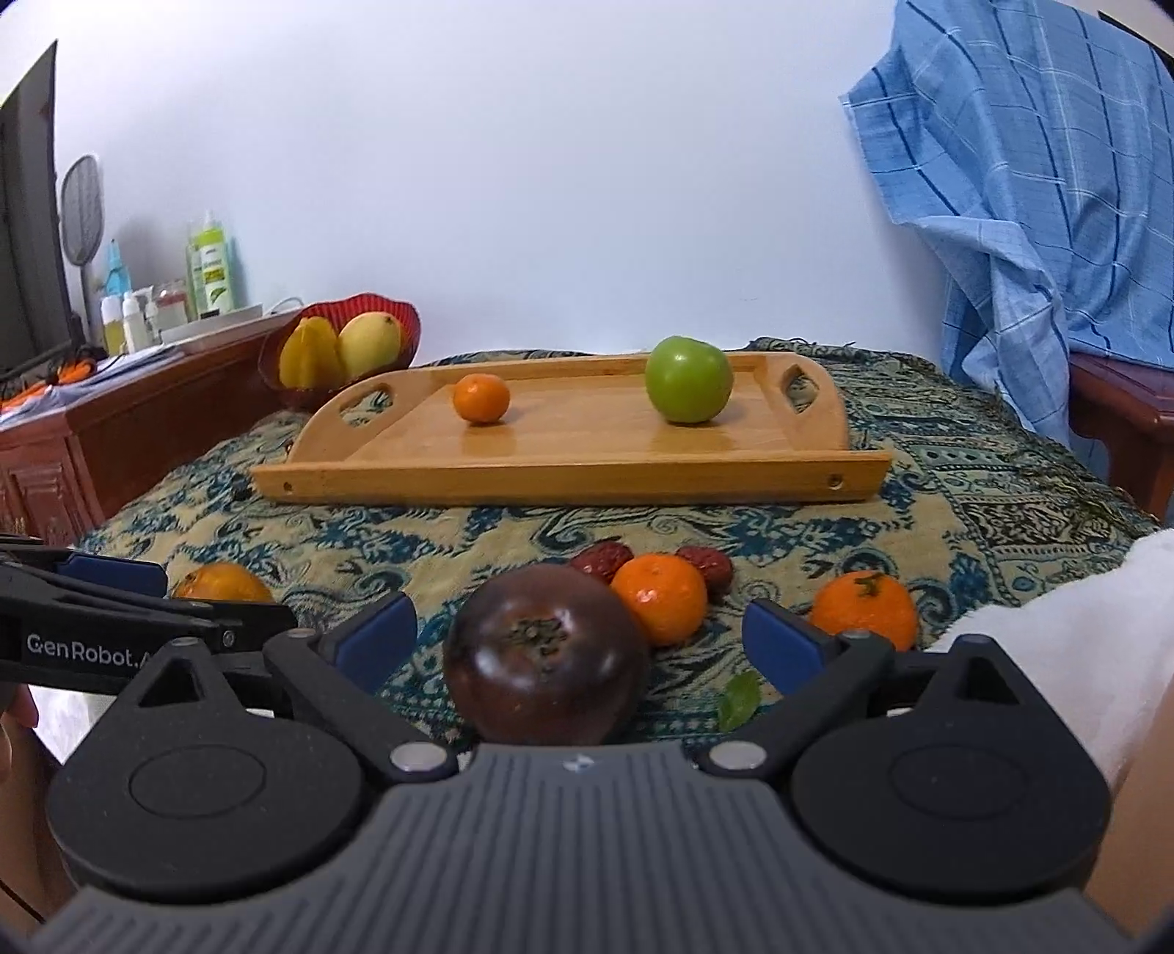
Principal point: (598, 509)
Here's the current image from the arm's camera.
**x, y, z in metres of the green apple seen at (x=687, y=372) relative to the camera (x right, y down, z forward)?**
(0.067, -0.060, 0.340)

